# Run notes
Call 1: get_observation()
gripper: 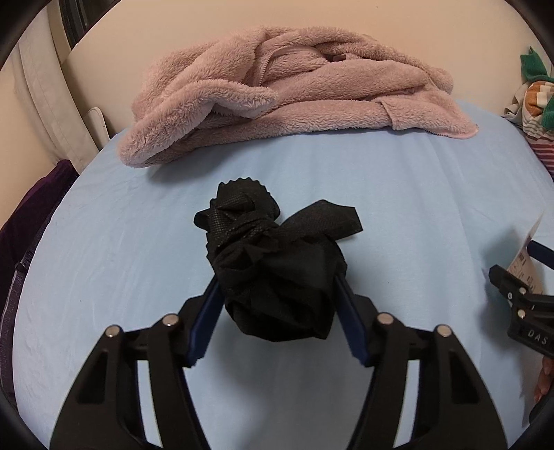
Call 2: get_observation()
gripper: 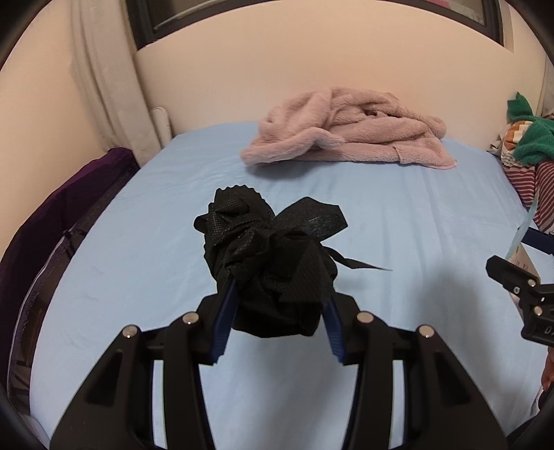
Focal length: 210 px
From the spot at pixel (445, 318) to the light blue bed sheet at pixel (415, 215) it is 21.1 cm.
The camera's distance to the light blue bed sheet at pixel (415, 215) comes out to 35.8 cm.
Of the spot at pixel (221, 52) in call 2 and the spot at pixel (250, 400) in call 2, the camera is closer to the spot at pixel (250, 400) in call 2.
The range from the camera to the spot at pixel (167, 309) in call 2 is 30.3 cm.
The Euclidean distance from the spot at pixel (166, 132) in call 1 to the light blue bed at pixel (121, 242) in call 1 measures 16.0 cm.
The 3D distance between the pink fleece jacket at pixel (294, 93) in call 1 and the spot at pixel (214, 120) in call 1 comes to 12.4 cm.
